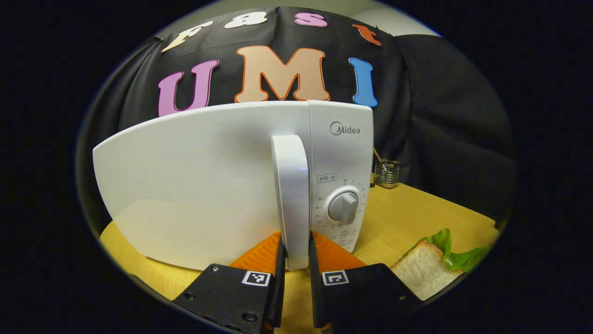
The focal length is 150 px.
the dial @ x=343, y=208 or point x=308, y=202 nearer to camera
point x=308, y=202
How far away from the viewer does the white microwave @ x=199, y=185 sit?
It's roughly 11.2 cm from the lens.
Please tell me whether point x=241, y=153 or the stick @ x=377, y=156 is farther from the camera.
That's the stick @ x=377, y=156.
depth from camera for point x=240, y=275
That's 6.1 cm.
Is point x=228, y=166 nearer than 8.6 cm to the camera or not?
No.
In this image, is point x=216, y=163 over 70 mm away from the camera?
Yes.
